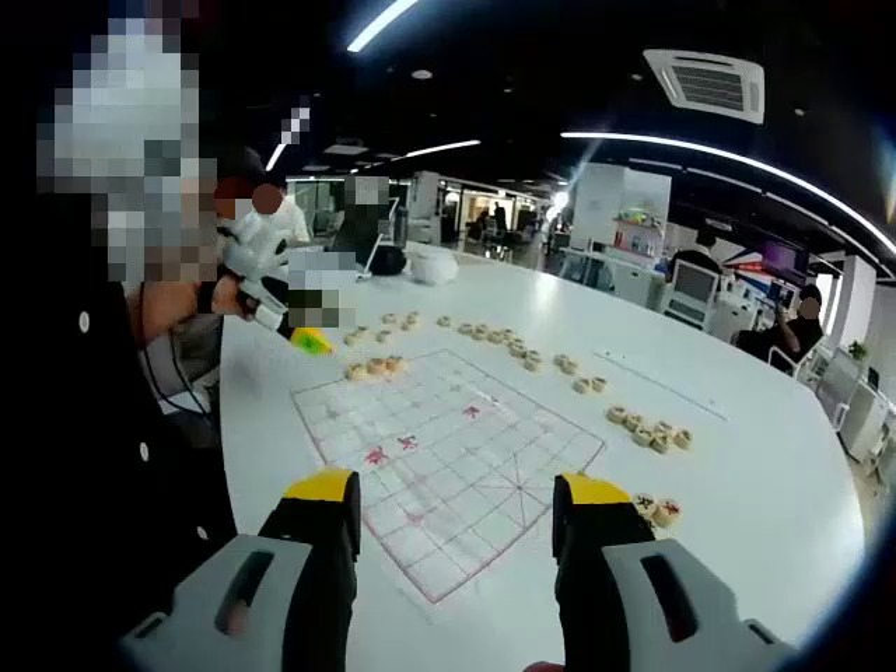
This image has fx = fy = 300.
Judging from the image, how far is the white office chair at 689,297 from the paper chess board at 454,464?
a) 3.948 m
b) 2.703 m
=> b) 2.703 m
